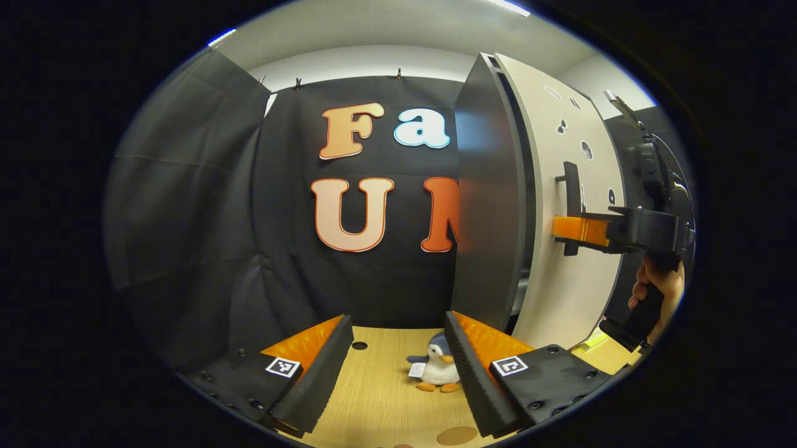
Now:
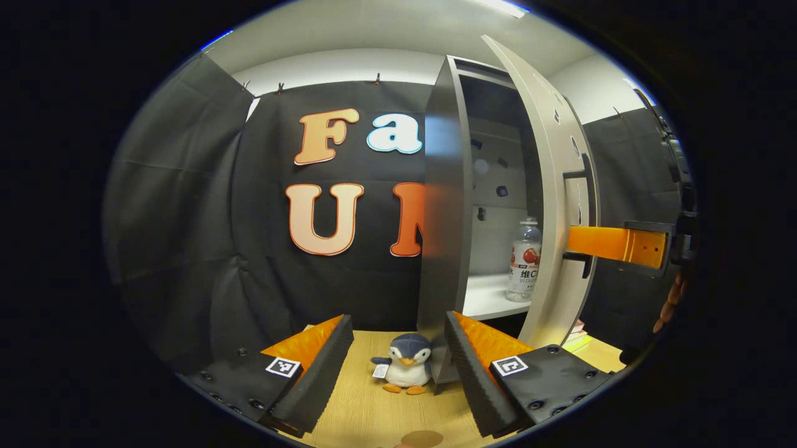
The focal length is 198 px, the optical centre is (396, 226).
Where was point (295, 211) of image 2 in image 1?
[321, 207]
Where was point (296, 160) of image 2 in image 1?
[321, 155]
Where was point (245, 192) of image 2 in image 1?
[267, 188]
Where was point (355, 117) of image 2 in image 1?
[380, 111]
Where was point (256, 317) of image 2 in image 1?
[278, 316]
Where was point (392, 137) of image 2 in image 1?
[419, 131]
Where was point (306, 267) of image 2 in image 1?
[332, 264]
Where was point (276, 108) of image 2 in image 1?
[295, 103]
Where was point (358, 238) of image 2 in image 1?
[388, 234]
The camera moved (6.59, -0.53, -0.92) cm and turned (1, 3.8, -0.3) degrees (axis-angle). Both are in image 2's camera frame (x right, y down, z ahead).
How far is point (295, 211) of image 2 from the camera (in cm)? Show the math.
In image 1: (321, 207)
Lens distortion: too large to triangulate
Depth by eye ≈ 71.1 cm
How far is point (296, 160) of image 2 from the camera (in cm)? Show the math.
In image 1: (321, 155)
Lens distortion: too large to triangulate
Depth by eye ≈ 72.2 cm
